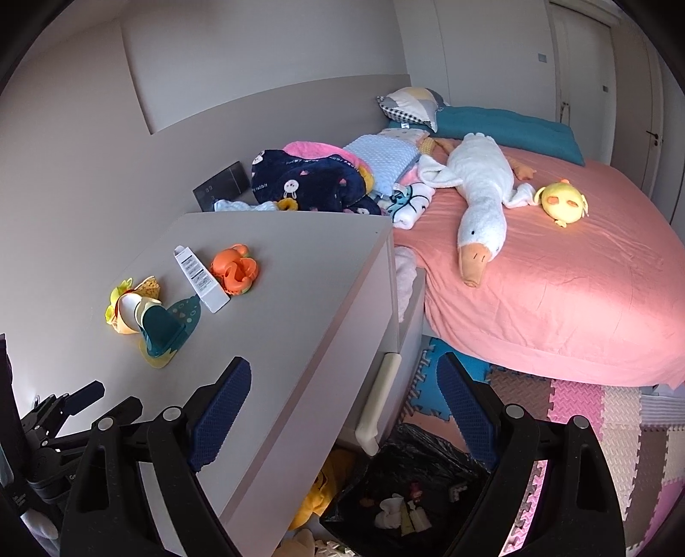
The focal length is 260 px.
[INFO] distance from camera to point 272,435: 6.5 in
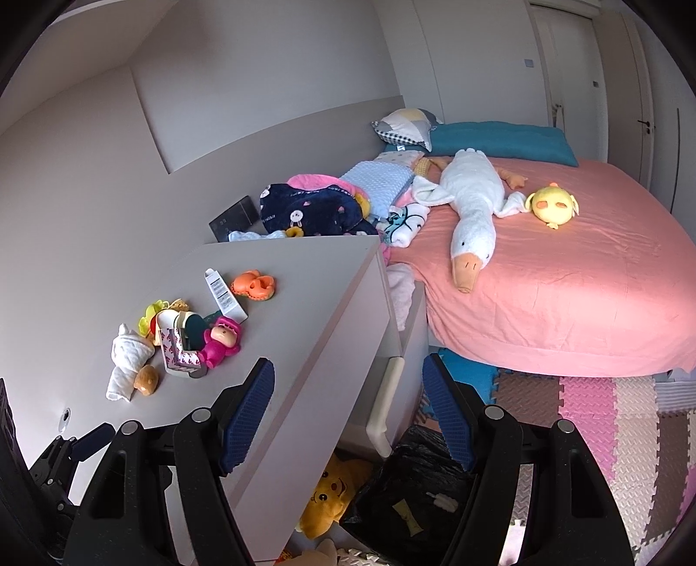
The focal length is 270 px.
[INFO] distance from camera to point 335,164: 46.8 in
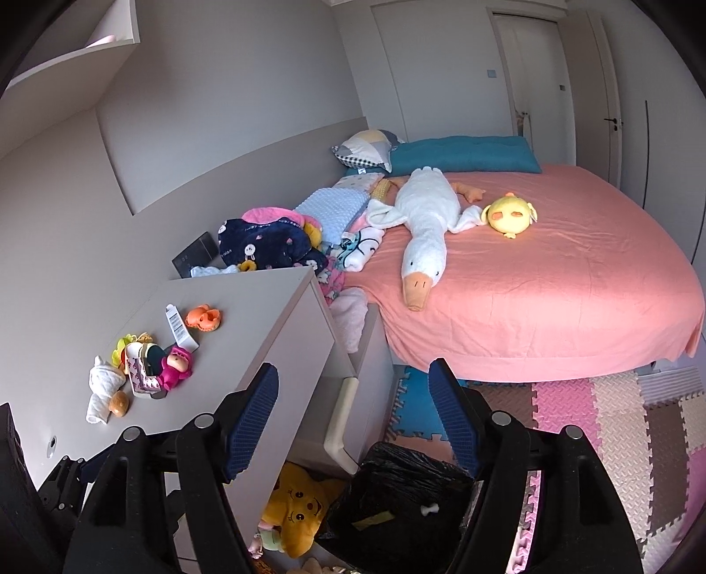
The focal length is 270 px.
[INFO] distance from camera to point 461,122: 86.3 in
